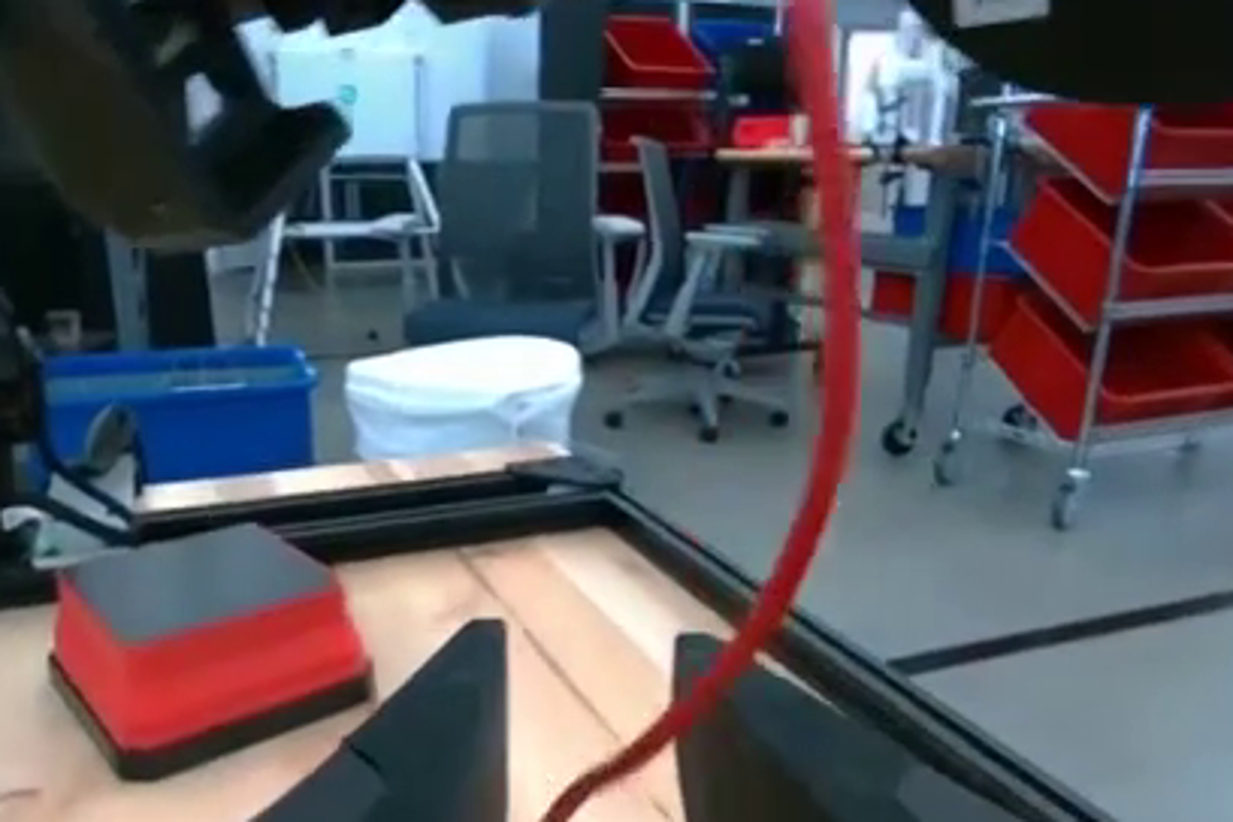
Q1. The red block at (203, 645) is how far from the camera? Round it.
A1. Around 38 cm.

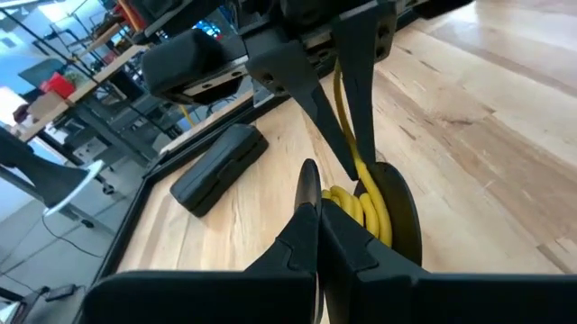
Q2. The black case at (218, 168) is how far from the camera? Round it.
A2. Around 42 cm.

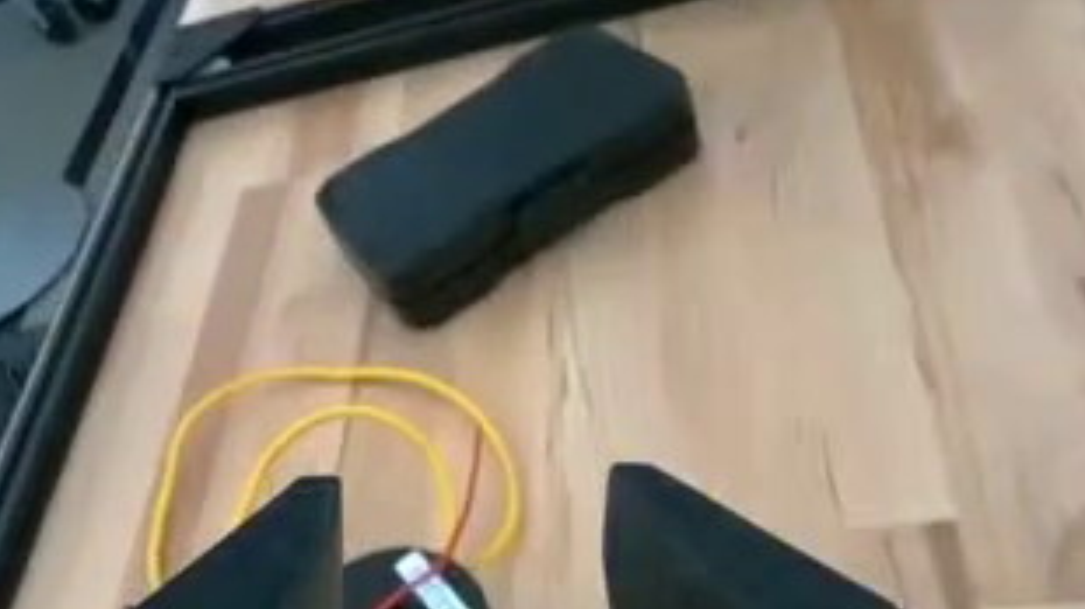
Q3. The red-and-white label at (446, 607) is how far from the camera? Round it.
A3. Around 36 cm.

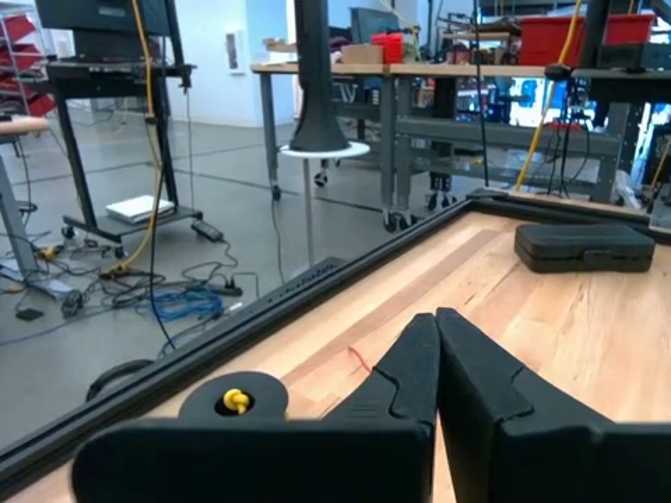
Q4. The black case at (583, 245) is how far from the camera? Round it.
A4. Around 56 cm.

